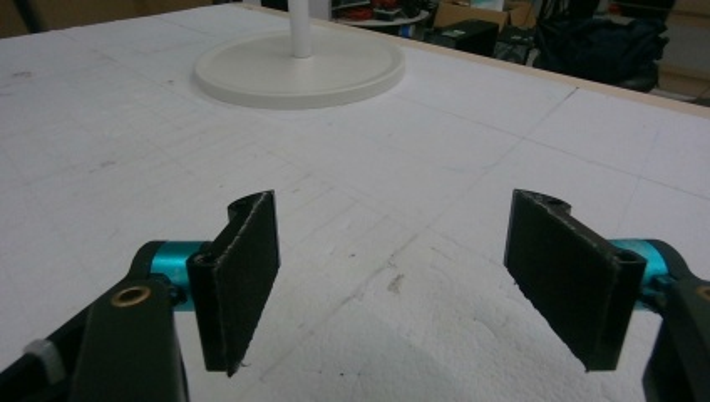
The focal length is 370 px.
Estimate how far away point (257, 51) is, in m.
0.386
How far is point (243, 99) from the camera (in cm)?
29.7
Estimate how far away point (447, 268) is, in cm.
16.1
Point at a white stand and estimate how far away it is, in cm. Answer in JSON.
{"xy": [322, 69], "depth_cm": 33.6}
